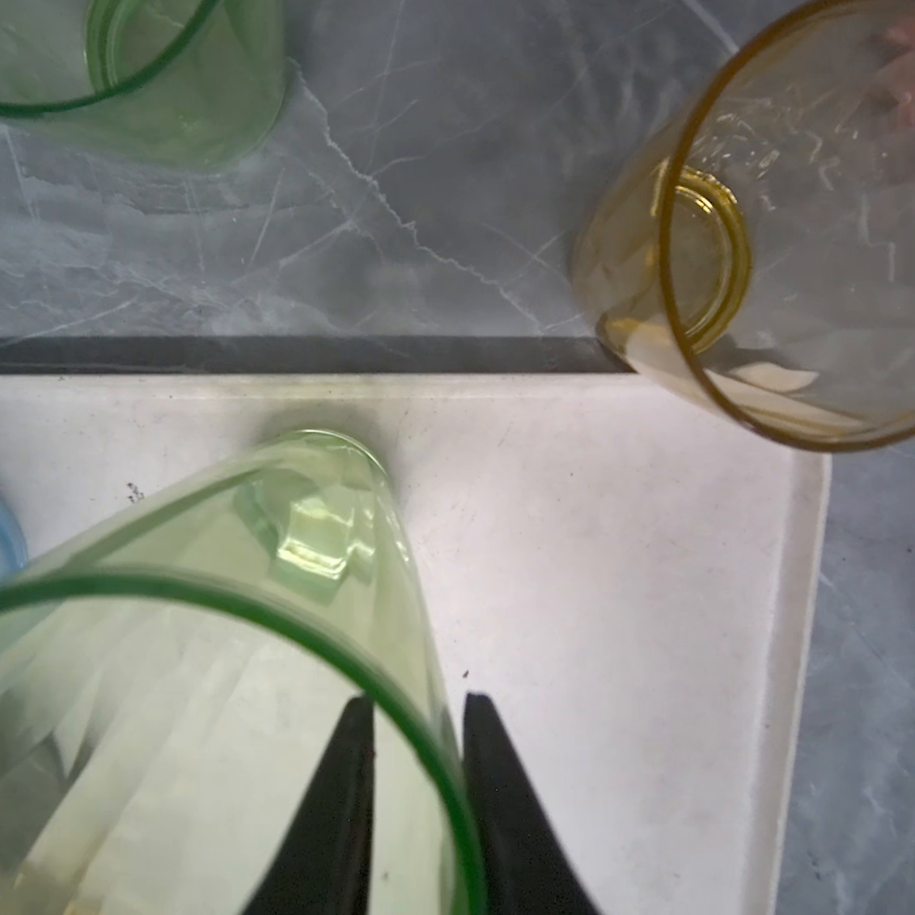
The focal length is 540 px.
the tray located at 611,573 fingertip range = 14 cm
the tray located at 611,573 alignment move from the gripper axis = right 8 cm / down 6 cm
